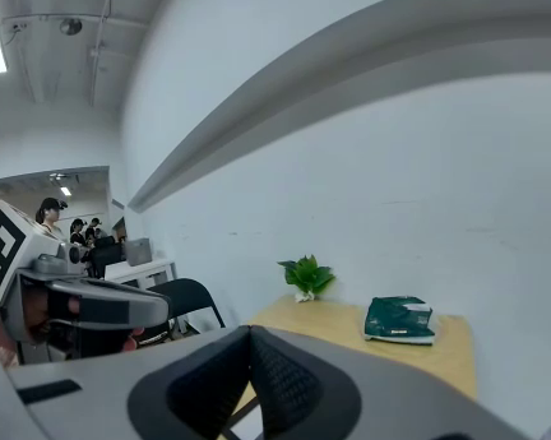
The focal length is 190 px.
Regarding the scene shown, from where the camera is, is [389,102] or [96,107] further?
[96,107]

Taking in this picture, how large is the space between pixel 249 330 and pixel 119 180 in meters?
3.417

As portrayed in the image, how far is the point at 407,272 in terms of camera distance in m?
0.485

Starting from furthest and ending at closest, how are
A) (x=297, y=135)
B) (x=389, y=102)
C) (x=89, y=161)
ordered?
(x=89, y=161), (x=297, y=135), (x=389, y=102)

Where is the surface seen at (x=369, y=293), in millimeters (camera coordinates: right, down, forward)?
(301, 228, 562)

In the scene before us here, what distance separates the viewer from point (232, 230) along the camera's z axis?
3.190 feet

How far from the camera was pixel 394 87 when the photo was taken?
43.3cm

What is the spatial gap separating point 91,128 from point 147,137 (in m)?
2.162

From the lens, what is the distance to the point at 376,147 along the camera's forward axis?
500 millimetres

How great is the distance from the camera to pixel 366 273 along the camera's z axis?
1.853 feet

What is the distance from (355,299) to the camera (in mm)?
594

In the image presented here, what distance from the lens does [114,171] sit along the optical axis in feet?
7.765

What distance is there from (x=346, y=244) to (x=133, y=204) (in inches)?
112.41

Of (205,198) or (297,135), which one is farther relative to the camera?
(205,198)

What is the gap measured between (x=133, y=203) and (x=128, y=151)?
726mm

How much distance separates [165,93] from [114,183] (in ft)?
7.447

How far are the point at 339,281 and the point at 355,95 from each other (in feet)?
1.919

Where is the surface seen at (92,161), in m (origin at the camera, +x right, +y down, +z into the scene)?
(-2.759, -0.963, 2.130)

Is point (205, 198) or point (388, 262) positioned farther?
point (205, 198)

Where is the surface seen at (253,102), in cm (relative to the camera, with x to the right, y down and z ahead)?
(-7.7, -45.8, 68.7)

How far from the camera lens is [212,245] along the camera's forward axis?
113.4 cm

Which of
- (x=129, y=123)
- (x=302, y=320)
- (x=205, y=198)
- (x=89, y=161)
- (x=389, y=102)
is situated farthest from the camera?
(x=89, y=161)

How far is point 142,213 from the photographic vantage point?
2.349 meters
